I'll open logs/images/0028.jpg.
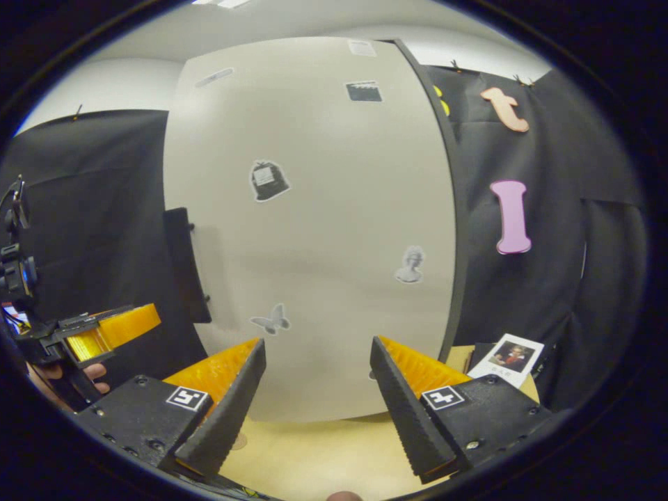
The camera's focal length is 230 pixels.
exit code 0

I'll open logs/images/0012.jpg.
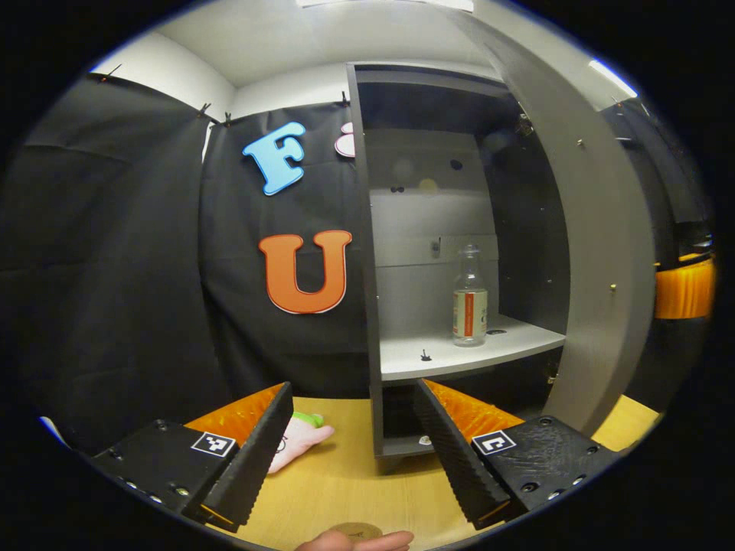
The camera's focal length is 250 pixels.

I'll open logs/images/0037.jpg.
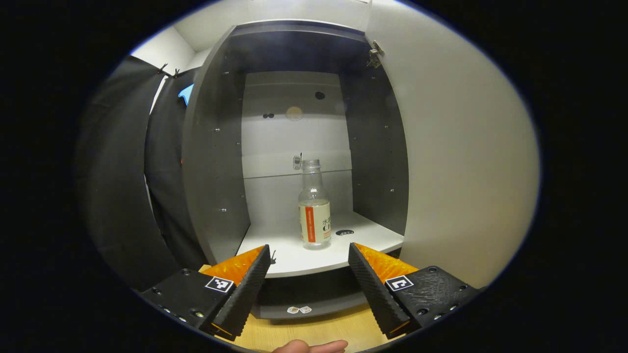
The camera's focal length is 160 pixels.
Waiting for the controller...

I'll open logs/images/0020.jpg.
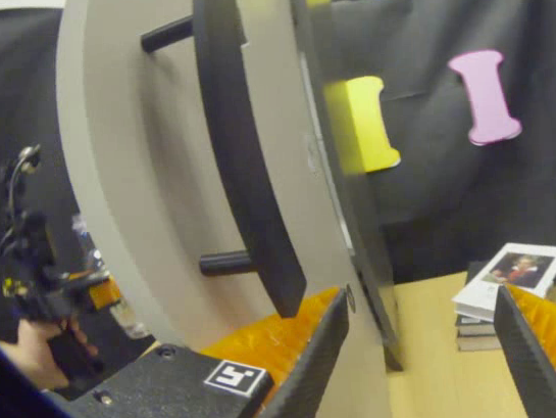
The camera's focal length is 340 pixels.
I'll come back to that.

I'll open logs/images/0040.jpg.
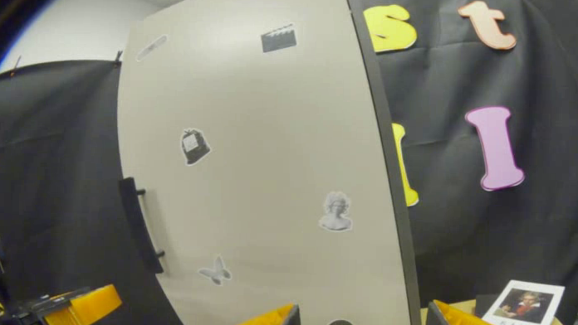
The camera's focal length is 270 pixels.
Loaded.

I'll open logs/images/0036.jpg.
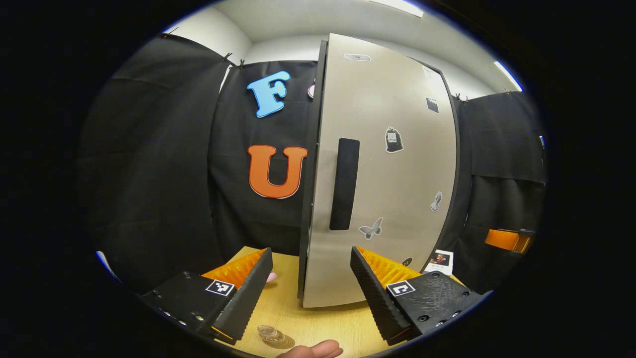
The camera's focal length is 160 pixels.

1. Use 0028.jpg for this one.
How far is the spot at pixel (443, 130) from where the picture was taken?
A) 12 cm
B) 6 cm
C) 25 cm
C) 25 cm
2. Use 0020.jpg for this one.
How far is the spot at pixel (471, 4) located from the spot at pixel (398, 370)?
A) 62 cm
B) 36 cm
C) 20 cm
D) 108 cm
D) 108 cm
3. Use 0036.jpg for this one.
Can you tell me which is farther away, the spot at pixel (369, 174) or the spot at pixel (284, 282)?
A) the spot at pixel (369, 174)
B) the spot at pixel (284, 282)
B) the spot at pixel (284, 282)
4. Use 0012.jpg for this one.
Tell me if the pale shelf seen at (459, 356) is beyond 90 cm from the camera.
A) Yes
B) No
B) No
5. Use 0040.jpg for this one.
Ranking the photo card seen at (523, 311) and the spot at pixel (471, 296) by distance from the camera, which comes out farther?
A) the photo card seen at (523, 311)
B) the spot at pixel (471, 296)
B) the spot at pixel (471, 296)
